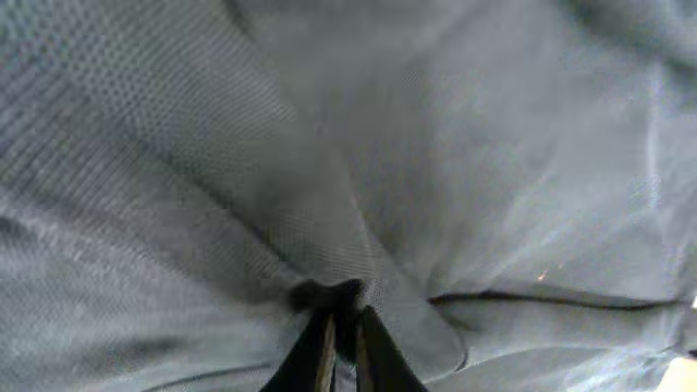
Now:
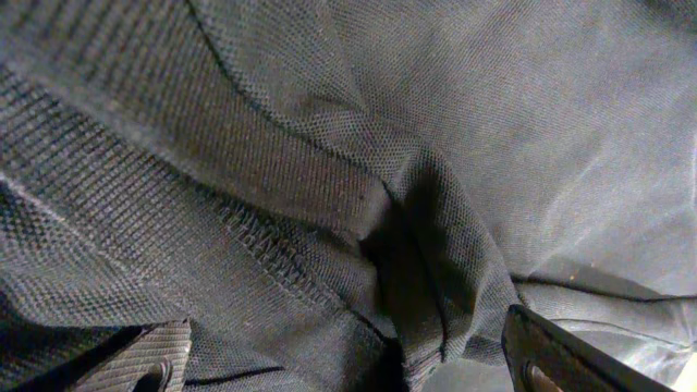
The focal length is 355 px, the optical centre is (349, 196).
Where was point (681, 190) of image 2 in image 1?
[641, 194]
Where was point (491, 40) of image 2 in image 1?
[444, 52]
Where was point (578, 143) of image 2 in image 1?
[536, 147]
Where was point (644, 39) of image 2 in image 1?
[591, 53]
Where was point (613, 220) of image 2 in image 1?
[577, 222]
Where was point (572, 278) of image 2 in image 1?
[540, 278]
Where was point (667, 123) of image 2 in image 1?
[621, 130]
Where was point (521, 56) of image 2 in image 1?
[473, 66]
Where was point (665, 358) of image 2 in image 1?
[643, 362]
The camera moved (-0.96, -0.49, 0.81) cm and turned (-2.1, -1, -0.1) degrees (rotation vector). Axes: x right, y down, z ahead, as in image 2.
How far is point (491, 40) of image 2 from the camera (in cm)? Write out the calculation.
In image 1: (444, 52)
Lens distortion: small
Without the rotation = (444, 52) rotated by (2.1, 1, 0.1) degrees = (453, 36)
Shift in x = 453 - 491 = -38 px
Pixels from centre = 453 - 349 = 104 px
Depth = (focal length × move right - pixels from centre × move ahead) / shift = (355 × (-0.96) - 104 × 0.81) / (-38) = (-340.8 - 84.24) / (-38) = -425.04 / (-38) = 11.2 cm
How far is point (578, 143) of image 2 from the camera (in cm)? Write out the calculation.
In image 1: (536, 147)
Lens distortion: small
Without the rotation = (536, 147) rotated by (2.1, 1, 0.1) degrees = (545, 133)
Shift in x = 545 - 578 = -33 px
Pixels from centre = 545 - 349 = 196 px
Depth = (focal length × move right - pixels from centre × move ahead) / shift = (355 × (-0.96) - 196 × 0.81) / (-33) = (-340.8 - 158.76) / (-33) = -499.56 / (-33) = 15.1 cm
